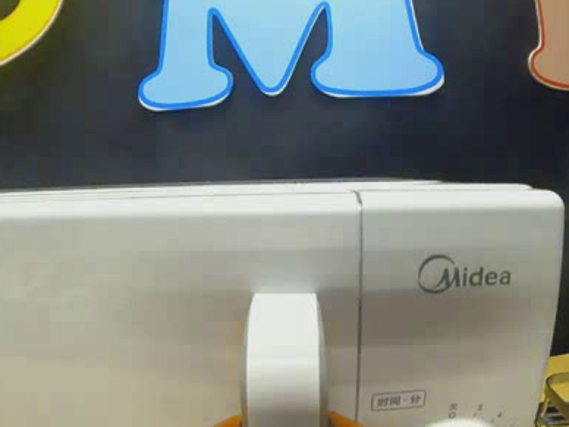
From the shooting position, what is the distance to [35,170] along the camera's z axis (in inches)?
20.10

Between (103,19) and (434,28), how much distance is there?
38.1 cm

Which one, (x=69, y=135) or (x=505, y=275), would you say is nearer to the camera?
(x=505, y=275)

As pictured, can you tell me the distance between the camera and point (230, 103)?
0.492 m

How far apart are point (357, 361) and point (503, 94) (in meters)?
0.450

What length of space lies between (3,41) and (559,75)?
68.8 centimetres

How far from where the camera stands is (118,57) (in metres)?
0.501

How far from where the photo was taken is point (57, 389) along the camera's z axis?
156 mm

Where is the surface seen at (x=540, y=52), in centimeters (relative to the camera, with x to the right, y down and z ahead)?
(29.9, -22.1, 48.0)

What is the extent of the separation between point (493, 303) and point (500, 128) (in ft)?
1.319

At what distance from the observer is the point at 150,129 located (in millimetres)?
501

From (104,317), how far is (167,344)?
0.96 inches

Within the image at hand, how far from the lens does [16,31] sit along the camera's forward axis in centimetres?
50.7

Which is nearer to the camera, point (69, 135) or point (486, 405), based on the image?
point (486, 405)

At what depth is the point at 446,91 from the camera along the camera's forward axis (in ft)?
1.581

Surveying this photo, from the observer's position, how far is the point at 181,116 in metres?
0.498

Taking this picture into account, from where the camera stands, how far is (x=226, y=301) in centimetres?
15.2

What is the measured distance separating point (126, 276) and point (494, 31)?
51.2 cm

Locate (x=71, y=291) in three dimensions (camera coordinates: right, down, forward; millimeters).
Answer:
(-74, 30, 154)

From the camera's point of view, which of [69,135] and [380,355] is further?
[69,135]

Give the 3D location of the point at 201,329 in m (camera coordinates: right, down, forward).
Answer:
(-0.027, 0.044, 0.153)
